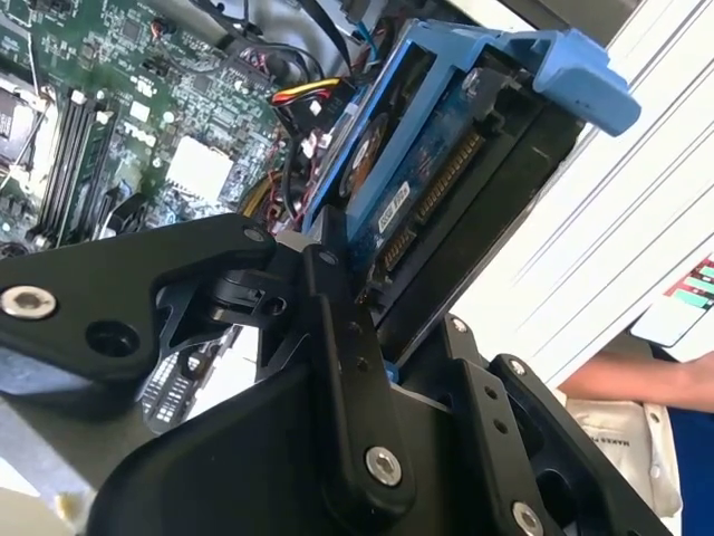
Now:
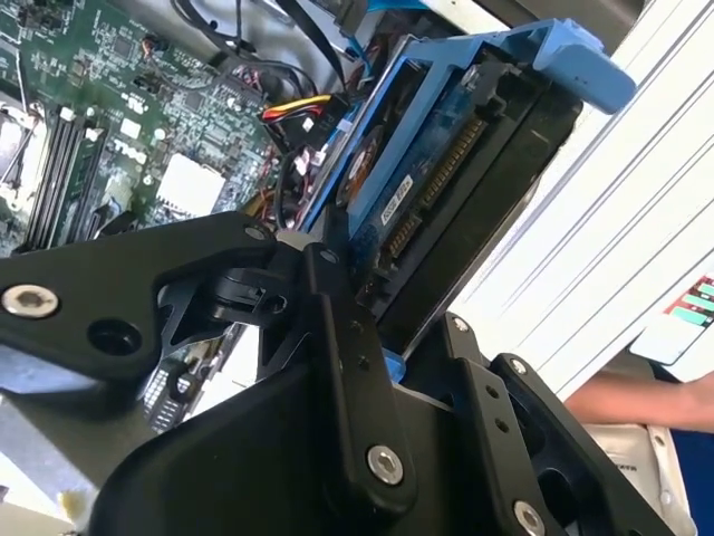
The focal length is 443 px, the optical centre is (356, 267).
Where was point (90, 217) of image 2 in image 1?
[102, 199]
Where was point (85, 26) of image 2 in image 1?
[94, 9]
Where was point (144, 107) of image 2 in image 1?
[153, 90]
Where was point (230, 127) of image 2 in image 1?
[237, 110]
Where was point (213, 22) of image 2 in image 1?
[220, 5]
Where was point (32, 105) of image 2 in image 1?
[44, 88]
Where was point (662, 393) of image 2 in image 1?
[659, 372]
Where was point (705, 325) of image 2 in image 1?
[706, 308]
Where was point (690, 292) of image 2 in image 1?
[691, 274]
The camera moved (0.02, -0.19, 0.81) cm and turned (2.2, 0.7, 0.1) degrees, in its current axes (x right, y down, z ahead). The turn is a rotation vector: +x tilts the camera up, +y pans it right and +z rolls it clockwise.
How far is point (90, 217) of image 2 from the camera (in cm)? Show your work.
Match in image 1: (102, 199)
Lens distortion: small
With the camera's turn undone = (102, 199) rotated by (-2.2, -0.7, -0.1) degrees = (96, 216)
Disparity in x = 96 − 90 = 6 px, too small to triangulate
Estimated depth ≈ 37.2 cm
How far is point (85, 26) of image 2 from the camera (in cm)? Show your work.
Match in image 1: (94, 9)
Lens distortion: small
With the camera's turn undone = (94, 9) rotated by (-2.2, -0.7, -0.1) degrees = (92, 30)
Disparity in x = 92 − 85 = 7 px, too small to triangulate
Estimated depth ≈ 31.3 cm
